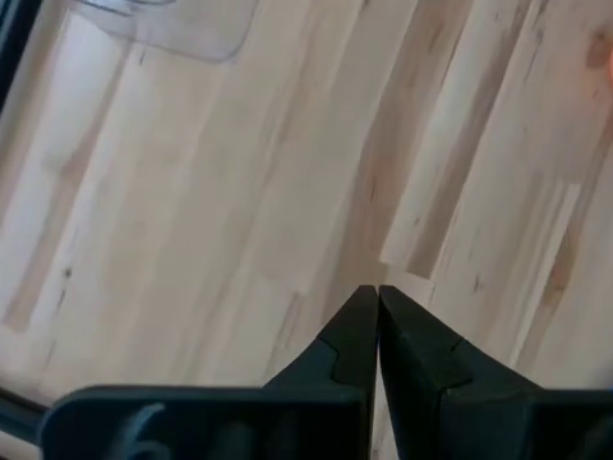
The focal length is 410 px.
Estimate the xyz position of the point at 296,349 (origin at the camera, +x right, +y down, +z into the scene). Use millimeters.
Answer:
(-7, 99, 344)

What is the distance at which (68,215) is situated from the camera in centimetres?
38.1

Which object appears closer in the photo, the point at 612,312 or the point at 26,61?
the point at 612,312

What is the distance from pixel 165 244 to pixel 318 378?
33.0 centimetres

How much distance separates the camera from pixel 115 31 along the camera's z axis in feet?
1.251

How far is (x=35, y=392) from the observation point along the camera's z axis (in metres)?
0.379

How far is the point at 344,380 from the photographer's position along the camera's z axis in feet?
0.196

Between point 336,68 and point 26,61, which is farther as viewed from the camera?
point 26,61

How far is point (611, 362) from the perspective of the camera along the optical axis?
0.997ft

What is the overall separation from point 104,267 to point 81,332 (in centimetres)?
6.0

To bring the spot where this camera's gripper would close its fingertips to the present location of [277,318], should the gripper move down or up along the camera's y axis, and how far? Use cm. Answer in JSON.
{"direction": "down", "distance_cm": 5.4}

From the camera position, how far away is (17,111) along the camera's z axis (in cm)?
39.3

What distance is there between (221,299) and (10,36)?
11.74 inches

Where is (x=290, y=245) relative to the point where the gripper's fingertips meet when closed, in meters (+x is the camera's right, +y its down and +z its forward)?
(-0.032, -0.007, 0.241)

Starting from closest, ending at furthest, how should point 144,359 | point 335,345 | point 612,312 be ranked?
1. point 335,345
2. point 612,312
3. point 144,359

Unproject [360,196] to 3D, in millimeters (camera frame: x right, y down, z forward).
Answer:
(46, -28, 341)

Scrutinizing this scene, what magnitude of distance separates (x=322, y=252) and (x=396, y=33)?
0.193 meters

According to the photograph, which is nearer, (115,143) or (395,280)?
(395,280)

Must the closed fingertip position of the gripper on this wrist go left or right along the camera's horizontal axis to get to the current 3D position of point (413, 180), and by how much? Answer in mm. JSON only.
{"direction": "right", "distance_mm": 68}

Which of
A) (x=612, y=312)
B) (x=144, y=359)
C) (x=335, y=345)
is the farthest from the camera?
(x=144, y=359)

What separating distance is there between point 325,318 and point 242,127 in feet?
0.579

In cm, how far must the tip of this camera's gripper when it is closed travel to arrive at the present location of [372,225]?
23.4

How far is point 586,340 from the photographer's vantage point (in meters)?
0.308

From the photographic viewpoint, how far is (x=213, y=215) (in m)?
0.360

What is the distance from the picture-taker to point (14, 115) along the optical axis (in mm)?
393

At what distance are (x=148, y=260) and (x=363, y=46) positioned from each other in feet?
0.845

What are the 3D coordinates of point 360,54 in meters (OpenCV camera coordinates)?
(0.046, -0.148, 0.346)
